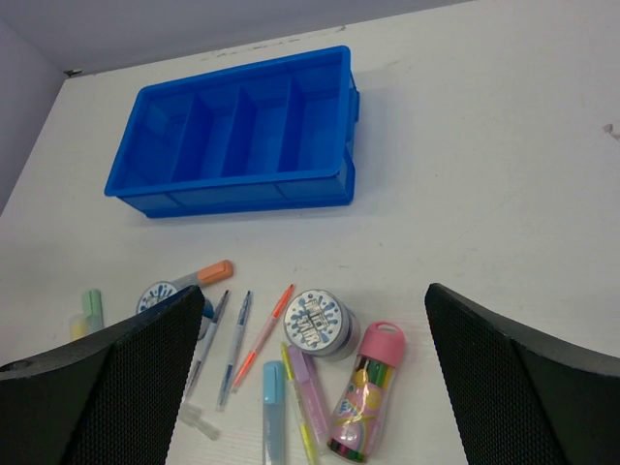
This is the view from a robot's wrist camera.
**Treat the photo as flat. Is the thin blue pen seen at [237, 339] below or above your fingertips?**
Below

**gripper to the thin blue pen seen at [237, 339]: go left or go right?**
Left

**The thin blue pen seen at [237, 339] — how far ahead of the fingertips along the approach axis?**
Roughly 4.8 inches

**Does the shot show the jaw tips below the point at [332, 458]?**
No

